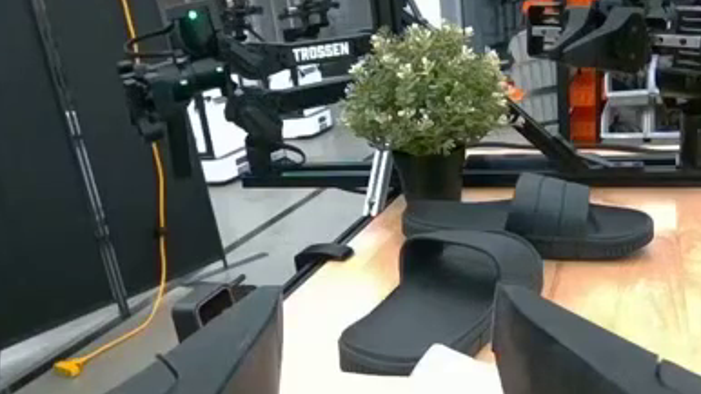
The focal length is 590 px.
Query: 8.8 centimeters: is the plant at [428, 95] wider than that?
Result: Yes
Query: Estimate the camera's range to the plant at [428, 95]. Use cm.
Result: 59.4 centimeters
